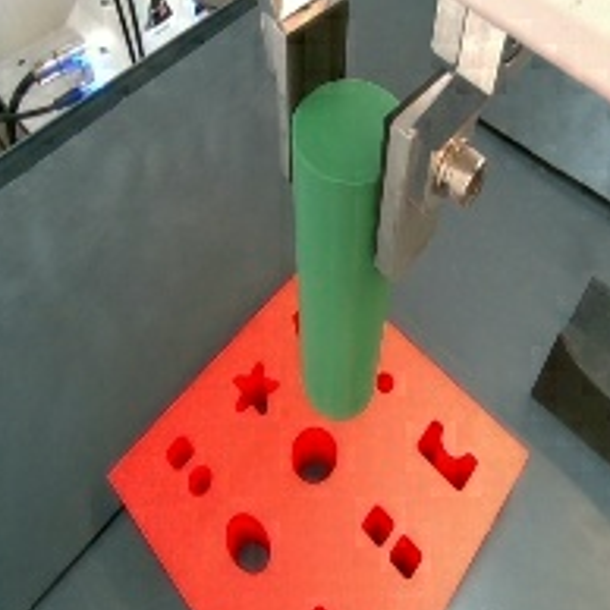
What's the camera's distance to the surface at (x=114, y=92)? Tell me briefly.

Around 0.427 m.

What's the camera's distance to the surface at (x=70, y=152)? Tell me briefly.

Around 0.389 m.

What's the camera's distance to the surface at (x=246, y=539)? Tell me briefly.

Around 0.391 m.

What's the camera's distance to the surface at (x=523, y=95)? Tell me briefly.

Around 0.596 m.

